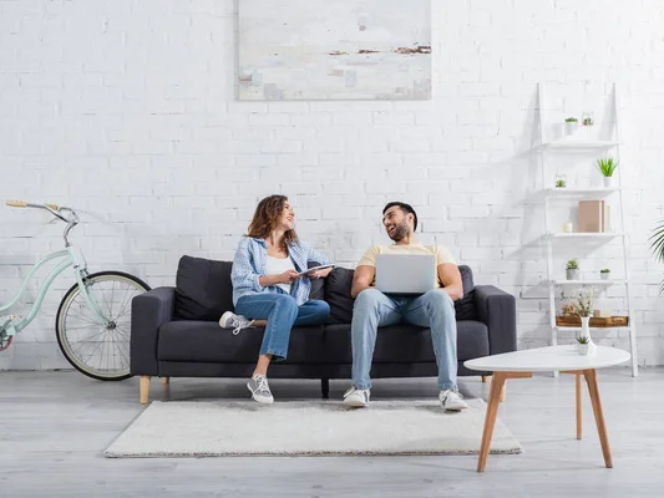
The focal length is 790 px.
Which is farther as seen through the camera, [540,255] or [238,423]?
[540,255]

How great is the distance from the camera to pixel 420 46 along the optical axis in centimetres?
491

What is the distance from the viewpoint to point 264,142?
4.96 meters

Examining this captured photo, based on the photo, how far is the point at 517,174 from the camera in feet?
16.3

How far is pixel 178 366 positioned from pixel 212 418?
0.53 m

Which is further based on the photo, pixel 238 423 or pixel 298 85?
pixel 298 85

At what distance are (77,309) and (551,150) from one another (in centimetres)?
314

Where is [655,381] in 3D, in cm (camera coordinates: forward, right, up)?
(444, 184, -75)

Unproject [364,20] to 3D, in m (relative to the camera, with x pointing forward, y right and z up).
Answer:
(4.90, 0.20, 1.42)

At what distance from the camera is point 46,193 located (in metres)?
4.96

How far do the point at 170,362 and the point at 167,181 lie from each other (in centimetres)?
143

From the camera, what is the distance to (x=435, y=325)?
3707 millimetres

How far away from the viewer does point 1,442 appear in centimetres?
314

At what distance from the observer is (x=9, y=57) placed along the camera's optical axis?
4957mm

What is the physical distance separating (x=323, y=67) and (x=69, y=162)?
1.70 meters

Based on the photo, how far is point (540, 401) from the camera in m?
3.91

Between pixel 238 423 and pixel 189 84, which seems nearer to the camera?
pixel 238 423

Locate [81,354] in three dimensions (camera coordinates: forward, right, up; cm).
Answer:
(492, -156, -65)

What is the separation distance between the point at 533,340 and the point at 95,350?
275 cm

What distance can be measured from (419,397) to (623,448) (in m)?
1.29

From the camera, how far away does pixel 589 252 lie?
4.98m
